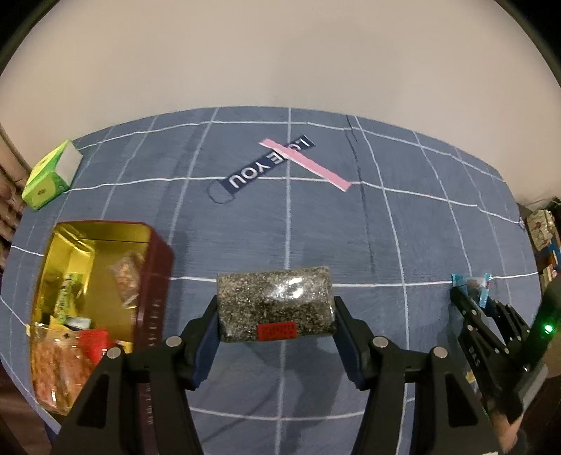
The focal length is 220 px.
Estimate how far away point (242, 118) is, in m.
0.301
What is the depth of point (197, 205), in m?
0.230
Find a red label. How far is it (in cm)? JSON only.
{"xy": [277, 331], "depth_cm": 9.6}
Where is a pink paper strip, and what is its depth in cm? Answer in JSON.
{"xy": [305, 164], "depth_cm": 25.9}
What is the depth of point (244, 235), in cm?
21.6
